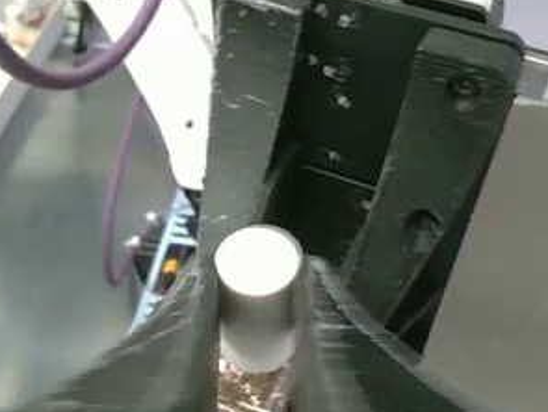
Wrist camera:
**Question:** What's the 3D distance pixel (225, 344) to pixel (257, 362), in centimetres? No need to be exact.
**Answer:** Looks like 1cm.

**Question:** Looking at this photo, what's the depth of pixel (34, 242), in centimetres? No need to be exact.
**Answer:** 69cm, roughly.

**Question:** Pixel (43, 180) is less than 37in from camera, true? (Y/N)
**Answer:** Y.

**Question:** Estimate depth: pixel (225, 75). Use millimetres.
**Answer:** The camera is 174mm from pixel (225, 75).

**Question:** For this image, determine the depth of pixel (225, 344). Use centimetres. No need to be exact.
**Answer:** Maybe 14cm.

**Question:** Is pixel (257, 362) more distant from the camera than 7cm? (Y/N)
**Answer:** Y.

